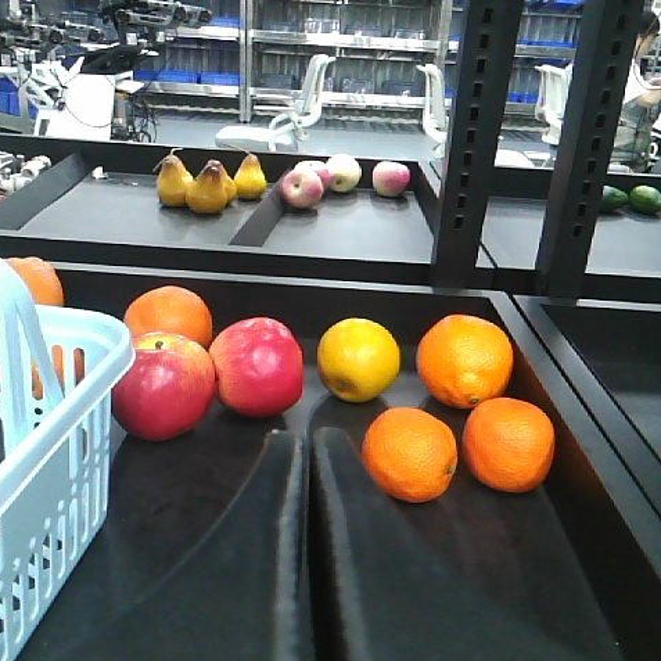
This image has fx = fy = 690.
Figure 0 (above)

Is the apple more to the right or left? left
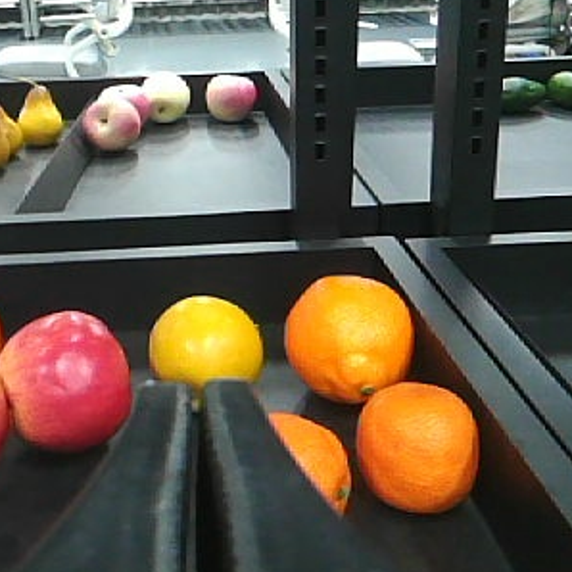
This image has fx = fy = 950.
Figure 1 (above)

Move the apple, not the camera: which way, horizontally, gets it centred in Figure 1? right
